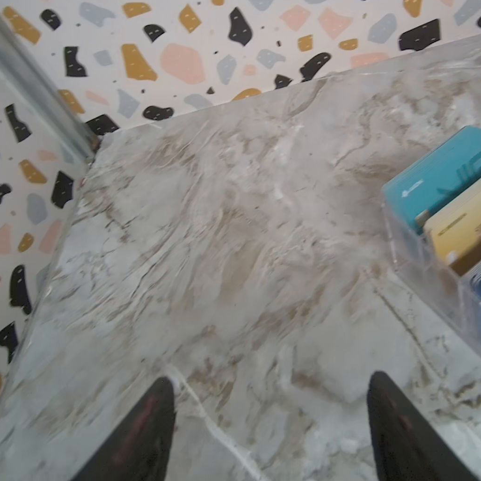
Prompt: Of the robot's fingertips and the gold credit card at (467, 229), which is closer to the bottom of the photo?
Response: The robot's fingertips are nearer the bottom of the photo than the gold credit card at (467, 229).

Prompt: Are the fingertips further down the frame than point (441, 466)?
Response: No.

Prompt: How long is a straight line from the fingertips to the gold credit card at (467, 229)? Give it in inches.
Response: Close to 7.2 in.

